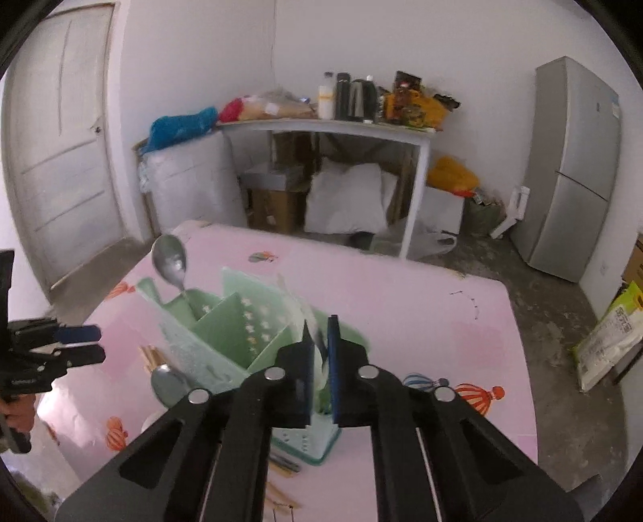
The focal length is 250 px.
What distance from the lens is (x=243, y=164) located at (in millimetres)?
1772

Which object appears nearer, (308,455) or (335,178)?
(308,455)

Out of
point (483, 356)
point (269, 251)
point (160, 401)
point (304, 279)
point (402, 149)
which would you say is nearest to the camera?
point (160, 401)

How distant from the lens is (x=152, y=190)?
936 mm

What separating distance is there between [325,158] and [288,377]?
5.370 feet

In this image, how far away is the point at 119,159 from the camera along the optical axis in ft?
3.525

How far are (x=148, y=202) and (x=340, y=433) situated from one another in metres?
1.678

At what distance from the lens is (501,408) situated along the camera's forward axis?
20.5 cm

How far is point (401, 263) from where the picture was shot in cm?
46.4

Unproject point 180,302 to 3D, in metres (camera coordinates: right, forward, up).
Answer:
(-0.130, 0.205, -0.035)

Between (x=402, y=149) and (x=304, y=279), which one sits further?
(x=402, y=149)

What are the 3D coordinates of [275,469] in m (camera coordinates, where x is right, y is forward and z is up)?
(-0.039, 0.165, -0.186)

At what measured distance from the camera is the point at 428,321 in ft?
1.103

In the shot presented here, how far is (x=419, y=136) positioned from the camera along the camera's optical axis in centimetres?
75.9

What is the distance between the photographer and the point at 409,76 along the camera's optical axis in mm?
1273

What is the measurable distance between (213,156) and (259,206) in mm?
502

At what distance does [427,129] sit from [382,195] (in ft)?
1.751
